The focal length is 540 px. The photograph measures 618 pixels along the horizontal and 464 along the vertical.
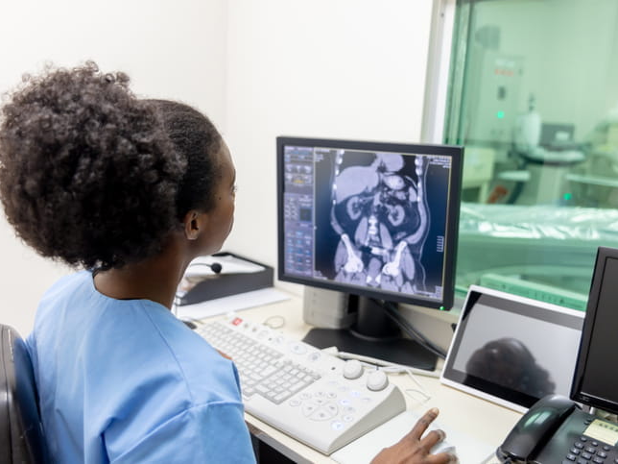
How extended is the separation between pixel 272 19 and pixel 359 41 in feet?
1.34

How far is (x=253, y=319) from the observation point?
1.66m

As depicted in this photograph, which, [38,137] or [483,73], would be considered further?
[483,73]

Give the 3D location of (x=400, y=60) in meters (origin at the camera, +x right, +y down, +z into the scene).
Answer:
(0.26, -0.49, 1.52)

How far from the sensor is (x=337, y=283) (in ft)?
4.91

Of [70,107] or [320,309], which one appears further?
[320,309]

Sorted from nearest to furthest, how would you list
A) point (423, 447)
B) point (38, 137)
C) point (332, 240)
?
point (38, 137), point (423, 447), point (332, 240)

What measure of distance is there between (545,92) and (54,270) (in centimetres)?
218

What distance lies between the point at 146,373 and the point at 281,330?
942 mm

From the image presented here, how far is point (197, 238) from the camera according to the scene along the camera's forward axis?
0.81 meters

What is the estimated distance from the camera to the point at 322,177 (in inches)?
57.1

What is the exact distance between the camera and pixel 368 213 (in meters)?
1.41

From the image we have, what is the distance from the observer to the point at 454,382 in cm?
129

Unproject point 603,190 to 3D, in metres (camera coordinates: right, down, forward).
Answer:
(1.16, -0.16, 2.11)

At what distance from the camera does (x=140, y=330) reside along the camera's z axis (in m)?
0.72

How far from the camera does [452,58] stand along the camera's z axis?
1.50 m

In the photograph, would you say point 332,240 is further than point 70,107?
Yes

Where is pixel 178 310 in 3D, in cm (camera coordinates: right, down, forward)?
(-41, 25, 167)

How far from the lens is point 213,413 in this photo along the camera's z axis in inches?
25.9

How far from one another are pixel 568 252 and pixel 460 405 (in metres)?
0.90

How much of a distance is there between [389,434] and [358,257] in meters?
0.52

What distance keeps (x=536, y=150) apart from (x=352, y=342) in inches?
60.5

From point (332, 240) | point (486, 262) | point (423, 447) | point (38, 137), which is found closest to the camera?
point (38, 137)
